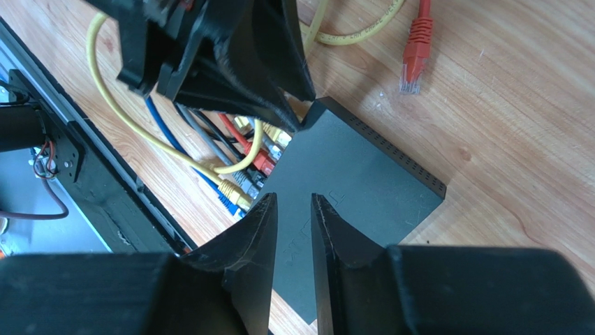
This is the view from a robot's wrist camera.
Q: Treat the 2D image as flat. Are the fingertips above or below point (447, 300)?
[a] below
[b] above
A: [b]
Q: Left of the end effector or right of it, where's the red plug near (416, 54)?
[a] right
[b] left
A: [a]
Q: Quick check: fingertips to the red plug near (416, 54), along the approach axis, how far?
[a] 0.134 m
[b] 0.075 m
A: [b]
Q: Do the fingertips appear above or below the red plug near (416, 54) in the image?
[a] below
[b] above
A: [a]
